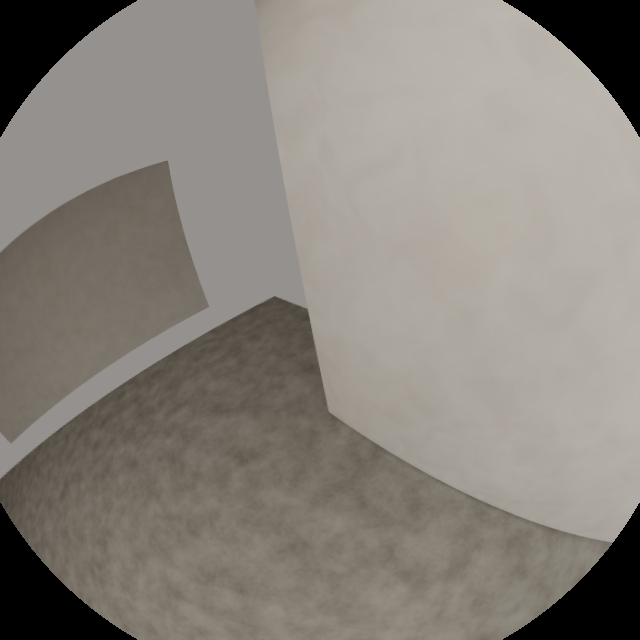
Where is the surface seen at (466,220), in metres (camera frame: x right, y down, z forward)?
(0.552, -0.375, 0.651)

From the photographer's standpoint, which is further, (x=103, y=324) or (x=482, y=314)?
(x=103, y=324)

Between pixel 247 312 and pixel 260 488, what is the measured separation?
3930 mm

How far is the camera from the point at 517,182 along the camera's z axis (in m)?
0.429

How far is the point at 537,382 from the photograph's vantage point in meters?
0.636

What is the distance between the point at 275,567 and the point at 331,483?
102.1 cm

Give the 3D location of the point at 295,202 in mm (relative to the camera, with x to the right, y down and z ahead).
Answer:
(-155, -742, 1263)

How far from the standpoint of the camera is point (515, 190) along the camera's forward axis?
0.450 meters

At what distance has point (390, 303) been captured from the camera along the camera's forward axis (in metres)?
1.130

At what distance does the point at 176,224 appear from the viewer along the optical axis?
4347 mm

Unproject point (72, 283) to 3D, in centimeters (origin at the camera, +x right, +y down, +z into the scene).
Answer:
(-571.5, -84.3, 274.6)

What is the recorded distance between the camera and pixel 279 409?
259.4 cm

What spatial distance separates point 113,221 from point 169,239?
1605 millimetres

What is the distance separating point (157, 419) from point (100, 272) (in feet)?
12.443

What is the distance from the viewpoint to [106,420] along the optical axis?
94.12 inches

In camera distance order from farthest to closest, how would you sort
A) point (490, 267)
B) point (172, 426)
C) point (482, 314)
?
point (172, 426)
point (482, 314)
point (490, 267)

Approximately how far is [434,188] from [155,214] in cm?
578.8

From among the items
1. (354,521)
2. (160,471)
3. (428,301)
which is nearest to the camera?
(428,301)

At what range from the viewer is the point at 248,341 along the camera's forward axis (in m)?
3.976

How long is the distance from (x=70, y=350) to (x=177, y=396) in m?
3.948

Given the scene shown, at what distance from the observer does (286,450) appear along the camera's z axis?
209.3 cm

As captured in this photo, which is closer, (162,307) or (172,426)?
(172,426)
